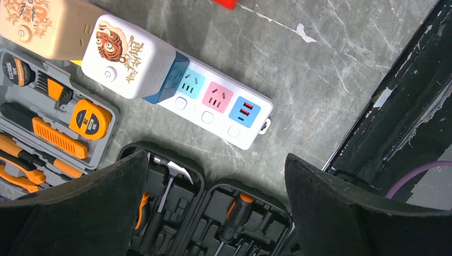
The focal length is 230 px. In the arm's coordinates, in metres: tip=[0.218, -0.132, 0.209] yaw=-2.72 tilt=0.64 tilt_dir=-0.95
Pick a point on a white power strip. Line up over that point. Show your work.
White power strip: at (229, 110)
Spot straight below the gripper: (239, 109)
Offset right in the image: about -0.014 m
Offset up in the image: about -0.001 m
Image right, in the arm's axes = (cos(yaw), sin(yaw)) = (cos(-2.72), sin(-2.72)) = (-0.912, -0.409)
Image up, in the arm's axes = (-sin(yaw), cos(yaw)) = (0.409, -0.912)
Move = offset right * image right + offset up * image up = -0.014 * (-0.912, -0.409) + (-0.001) * (0.409, -0.912) = (0.012, 0.007) m
Goal = tip + move = (0.218, -0.132) + (0.012, 0.007) = (0.230, -0.125) m
Distance to move = sqrt(0.012^2 + 0.007^2) = 0.014 m
Lined up to begin with (within 0.02 m)? 0.014 < 0.02, so yes
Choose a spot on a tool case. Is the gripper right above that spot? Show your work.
Tool case: at (22, 92)
Spot straight below the gripper: (239, 109)
Offset right in the image: about -0.355 m
Offset up in the image: about 0.016 m
Image right, in the arm's axes = (cos(yaw), sin(yaw)) = (cos(-2.72), sin(-2.72)) = (-0.912, -0.409)
Image up, in the arm's axes = (-sin(yaw), cos(yaw)) = (0.409, -0.912)
Move = offset right * image right + offset up * image up = -0.355 * (-0.912, -0.409) + 0.016 * (0.409, -0.912) = (0.330, 0.131) m
Goal = tip + move = (0.218, -0.132) + (0.330, 0.131) = (0.548, -0.001) m
Distance to move = sqrt(0.330^2 + 0.131^2) = 0.355 m
Lined up (within 0.02 m)? 0.355 >= 0.02, so no
